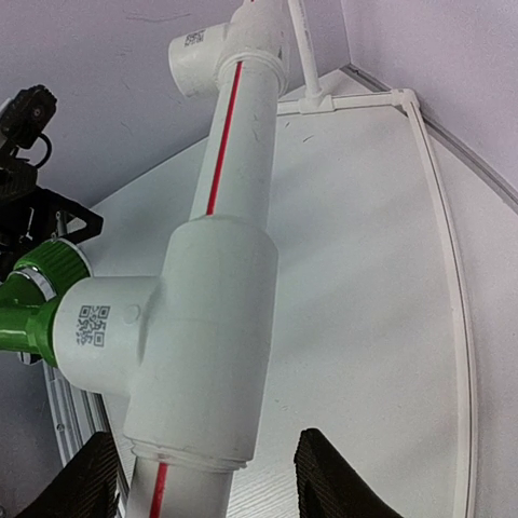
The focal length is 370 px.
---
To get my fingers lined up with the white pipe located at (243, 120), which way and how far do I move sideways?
Right 1.1 cm.
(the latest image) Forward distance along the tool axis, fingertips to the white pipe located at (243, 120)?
7.4 cm.
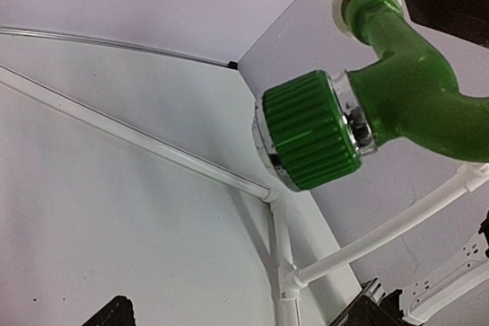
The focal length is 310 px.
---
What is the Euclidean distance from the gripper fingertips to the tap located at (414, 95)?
8.7 cm.
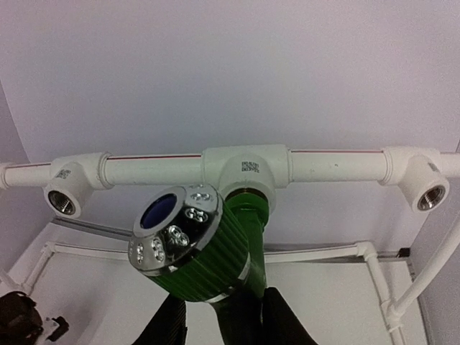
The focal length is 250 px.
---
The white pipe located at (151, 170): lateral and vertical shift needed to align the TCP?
Left 5.9 cm, then up 0.7 cm.
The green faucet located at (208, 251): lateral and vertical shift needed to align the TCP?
Left 0.7 cm, then up 3.5 cm.
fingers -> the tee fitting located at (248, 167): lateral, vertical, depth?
Right 1.3 cm, then up 2.0 cm, then forward 8.2 cm.
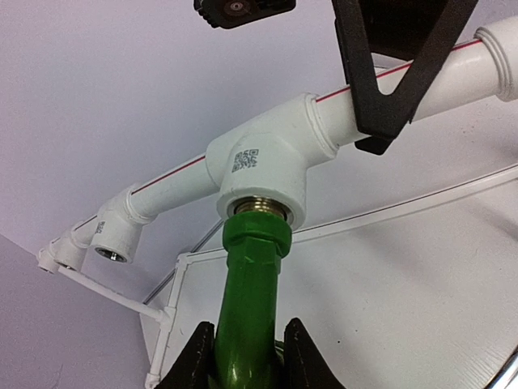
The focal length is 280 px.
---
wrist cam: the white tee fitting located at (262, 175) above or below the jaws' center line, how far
Up 4.7 cm.
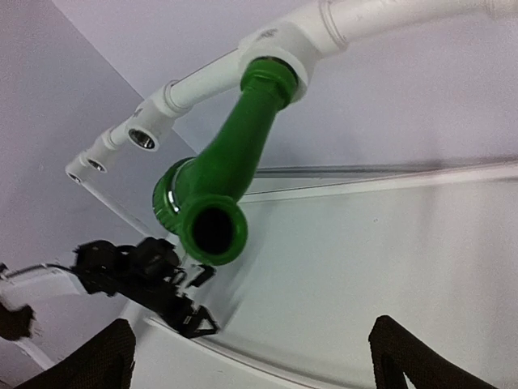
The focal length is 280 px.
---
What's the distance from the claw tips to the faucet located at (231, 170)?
6.1 cm.
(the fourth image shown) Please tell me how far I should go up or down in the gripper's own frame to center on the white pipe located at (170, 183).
Up 1.7 cm.
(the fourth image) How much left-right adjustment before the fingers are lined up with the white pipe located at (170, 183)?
Left 5.3 cm.
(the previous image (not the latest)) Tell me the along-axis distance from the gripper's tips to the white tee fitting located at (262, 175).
3.4 cm.
